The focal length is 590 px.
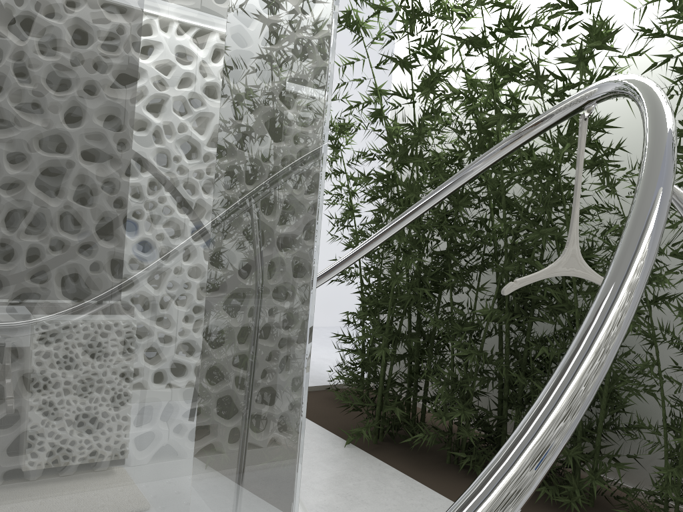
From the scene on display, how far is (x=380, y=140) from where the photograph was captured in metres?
10.4

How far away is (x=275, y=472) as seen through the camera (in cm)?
164

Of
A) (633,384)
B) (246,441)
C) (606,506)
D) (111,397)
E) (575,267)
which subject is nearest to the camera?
(111,397)

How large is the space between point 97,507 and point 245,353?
491 millimetres

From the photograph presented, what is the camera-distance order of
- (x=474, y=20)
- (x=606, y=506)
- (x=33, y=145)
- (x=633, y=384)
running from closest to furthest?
(x=33, y=145) → (x=633, y=384) → (x=606, y=506) → (x=474, y=20)

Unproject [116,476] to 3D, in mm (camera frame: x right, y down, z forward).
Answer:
(-531, 520, 1395)

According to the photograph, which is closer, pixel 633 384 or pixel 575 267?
pixel 575 267

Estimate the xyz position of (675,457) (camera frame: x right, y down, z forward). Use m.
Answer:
(1.80, 1.08, 3.19)

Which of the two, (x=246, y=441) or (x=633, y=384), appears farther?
(x=633, y=384)

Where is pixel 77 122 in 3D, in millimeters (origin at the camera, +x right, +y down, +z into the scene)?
(-579, -294, 1299)

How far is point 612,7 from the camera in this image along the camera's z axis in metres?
4.15

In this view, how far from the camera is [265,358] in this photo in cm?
160

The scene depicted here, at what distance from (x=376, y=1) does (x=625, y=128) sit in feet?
23.7

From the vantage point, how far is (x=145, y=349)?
1.41m

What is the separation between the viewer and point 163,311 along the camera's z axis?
1.43m

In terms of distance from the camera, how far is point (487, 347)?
4913 mm

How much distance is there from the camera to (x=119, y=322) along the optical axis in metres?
1.38

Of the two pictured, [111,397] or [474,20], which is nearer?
[111,397]

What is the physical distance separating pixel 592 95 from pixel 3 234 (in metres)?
1.55

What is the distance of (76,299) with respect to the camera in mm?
1320

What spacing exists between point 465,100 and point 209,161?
300cm

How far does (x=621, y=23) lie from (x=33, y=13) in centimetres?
400

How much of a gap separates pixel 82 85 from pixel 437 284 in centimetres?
357
